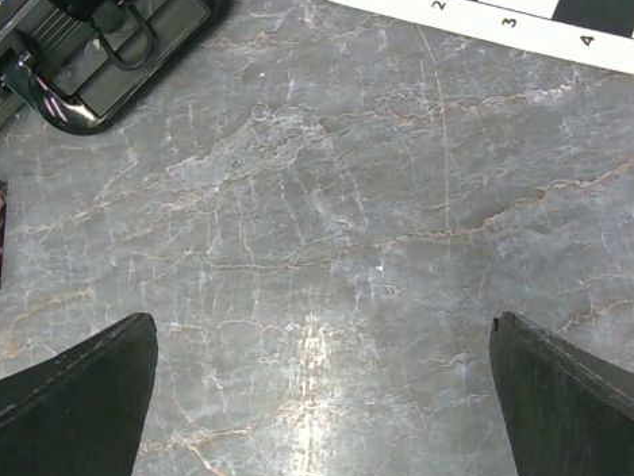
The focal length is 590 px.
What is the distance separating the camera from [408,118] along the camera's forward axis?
0.968 feet

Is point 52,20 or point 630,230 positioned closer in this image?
point 630,230

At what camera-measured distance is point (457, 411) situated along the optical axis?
10.39 inches

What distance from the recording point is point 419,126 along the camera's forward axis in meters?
0.292

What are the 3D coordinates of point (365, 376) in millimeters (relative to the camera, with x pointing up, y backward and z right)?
(-67, -281, 24)

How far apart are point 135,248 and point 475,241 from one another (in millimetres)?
190

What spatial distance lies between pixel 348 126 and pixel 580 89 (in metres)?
0.112

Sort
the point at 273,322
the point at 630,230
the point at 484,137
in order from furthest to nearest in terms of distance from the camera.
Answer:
1. the point at 273,322
2. the point at 484,137
3. the point at 630,230

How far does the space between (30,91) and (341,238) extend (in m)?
0.198

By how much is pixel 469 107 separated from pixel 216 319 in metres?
0.169

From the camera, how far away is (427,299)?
0.909 ft

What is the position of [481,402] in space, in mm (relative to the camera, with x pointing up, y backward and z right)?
(-75, -261, 75)

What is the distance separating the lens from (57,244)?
14.13 inches

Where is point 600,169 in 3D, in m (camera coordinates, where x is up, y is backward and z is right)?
(0.031, -0.260, 0.128)

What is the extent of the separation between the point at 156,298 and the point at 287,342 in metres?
0.084

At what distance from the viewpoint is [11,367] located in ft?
1.169

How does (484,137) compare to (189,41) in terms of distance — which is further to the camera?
(189,41)

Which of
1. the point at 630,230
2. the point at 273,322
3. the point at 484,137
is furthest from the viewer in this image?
the point at 273,322

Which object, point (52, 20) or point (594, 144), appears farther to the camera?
point (52, 20)

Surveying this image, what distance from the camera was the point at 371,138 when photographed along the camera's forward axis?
30.0 centimetres

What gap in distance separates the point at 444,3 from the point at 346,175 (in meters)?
0.099

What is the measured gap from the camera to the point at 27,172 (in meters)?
0.377

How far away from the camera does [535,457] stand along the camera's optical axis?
0.115 m
